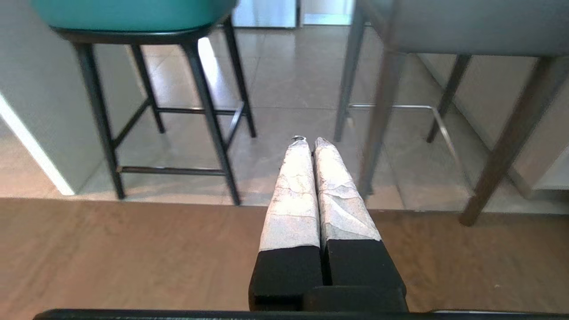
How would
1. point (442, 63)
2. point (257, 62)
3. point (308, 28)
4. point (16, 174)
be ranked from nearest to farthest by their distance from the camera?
point (16, 174)
point (442, 63)
point (257, 62)
point (308, 28)

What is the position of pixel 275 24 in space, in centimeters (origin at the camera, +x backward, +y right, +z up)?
(-219.1, -8.1, 106.1)

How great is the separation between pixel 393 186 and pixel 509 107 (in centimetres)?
47.3

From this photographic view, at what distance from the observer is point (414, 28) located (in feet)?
1.756

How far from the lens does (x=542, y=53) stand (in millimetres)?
557

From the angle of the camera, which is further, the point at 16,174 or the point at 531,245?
the point at 16,174

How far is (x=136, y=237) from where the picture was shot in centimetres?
87.5

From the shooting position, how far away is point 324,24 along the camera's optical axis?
89.57 inches

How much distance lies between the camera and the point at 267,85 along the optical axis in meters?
1.572

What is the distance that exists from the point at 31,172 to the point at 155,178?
48.2cm

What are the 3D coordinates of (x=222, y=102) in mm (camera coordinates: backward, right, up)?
(-1463, -323, 313)

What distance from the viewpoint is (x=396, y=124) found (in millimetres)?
1297

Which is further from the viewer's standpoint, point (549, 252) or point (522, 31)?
point (549, 252)

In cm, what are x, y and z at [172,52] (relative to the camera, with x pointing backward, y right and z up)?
(-184.8, -73.4, 72.0)

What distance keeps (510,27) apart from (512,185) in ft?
2.349

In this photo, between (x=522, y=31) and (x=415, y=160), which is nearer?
(x=522, y=31)

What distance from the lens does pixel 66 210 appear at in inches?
37.39

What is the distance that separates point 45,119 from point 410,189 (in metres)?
1.198

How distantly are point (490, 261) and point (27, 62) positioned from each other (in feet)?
4.668

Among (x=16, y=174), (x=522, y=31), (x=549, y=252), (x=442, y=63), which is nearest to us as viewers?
(x=522, y=31)

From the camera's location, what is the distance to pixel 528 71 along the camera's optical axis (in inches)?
35.47

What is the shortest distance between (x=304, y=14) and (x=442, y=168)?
169.3cm

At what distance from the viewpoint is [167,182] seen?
3.402ft
